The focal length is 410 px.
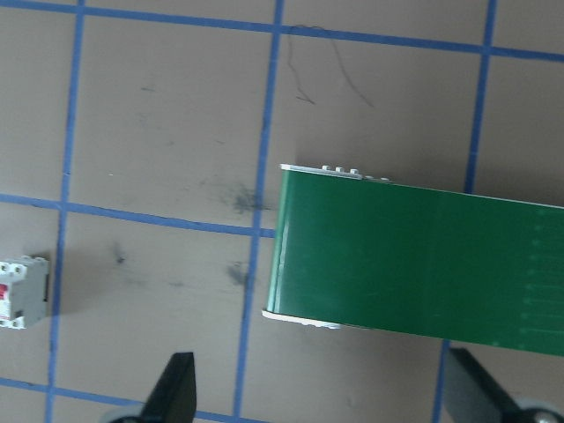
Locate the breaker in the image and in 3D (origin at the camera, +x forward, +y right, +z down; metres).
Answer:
(18, 291), at (0.462, -0.306, 0.094)

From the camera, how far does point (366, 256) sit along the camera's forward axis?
0.416 metres

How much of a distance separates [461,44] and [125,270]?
19.00 inches

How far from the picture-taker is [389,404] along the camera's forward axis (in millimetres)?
494

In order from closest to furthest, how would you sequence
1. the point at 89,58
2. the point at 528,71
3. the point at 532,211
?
the point at 532,211, the point at 528,71, the point at 89,58

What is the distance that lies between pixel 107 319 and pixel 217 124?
280 millimetres

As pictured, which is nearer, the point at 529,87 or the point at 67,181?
the point at 529,87

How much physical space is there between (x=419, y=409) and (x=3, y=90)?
646 mm

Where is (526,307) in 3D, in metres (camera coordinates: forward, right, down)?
(0.405, 0.239, 0.098)

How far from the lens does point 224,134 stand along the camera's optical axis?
1.608 feet

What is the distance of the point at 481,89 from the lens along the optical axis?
0.468 meters

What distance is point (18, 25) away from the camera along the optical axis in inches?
19.63

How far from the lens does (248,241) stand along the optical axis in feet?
1.625

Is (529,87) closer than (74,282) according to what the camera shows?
Yes

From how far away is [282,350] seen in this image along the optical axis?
1.639 ft

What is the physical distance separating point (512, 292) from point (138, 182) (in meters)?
0.433

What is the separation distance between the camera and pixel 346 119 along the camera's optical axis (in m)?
0.480

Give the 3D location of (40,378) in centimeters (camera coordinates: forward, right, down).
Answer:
(52.1, -31.7, 21.8)
